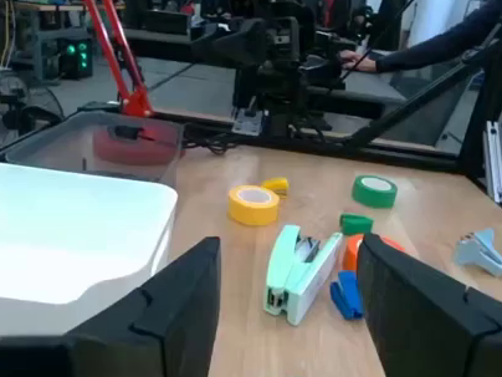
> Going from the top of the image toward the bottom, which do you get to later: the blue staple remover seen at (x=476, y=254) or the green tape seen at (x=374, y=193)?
the blue staple remover
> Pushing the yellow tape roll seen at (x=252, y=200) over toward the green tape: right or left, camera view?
right
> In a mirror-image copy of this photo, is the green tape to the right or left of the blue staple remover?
right
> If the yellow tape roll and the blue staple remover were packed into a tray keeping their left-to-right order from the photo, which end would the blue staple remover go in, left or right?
right
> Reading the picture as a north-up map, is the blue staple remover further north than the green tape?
no
